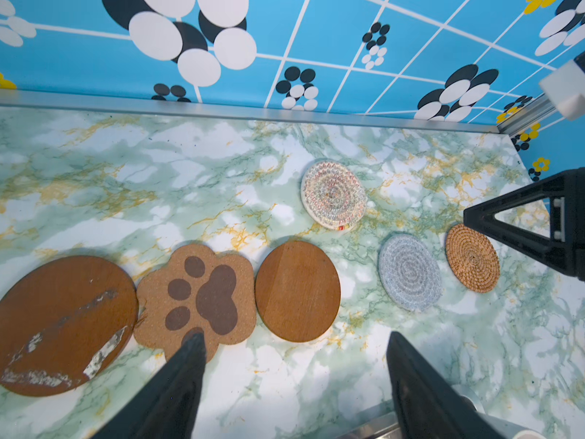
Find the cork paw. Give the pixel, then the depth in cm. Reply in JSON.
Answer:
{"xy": [199, 300], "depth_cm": 27.5}

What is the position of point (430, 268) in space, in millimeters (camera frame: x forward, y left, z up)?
(380, -211, -69)

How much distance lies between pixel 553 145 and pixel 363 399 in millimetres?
684

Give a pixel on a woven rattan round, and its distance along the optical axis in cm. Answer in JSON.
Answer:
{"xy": [472, 258], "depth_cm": 41.4}

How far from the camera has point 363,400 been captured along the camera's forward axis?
29.9 cm

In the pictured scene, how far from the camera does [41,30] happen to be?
25.5 centimetres

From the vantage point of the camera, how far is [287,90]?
39.5cm

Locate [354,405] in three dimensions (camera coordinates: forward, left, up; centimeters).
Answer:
(29.5, -7.2, -20.1)

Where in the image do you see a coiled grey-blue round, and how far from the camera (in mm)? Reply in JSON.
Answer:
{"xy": [410, 271], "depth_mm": 367}

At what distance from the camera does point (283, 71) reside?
36.1 cm

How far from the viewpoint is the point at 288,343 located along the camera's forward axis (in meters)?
0.294

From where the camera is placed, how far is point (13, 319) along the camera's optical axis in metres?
0.223

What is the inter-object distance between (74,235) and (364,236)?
0.357m

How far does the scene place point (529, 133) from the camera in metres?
0.598

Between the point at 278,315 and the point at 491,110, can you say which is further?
the point at 491,110

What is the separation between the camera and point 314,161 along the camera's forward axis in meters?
0.386

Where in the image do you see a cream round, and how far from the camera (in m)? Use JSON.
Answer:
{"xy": [334, 197], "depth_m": 0.369}

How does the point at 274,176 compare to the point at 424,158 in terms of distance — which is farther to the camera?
the point at 424,158

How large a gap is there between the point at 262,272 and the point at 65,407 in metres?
0.203

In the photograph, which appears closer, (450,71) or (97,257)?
(97,257)

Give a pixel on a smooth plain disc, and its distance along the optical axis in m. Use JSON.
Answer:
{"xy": [298, 291], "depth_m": 0.306}

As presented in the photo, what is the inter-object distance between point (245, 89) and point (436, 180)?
37.2cm
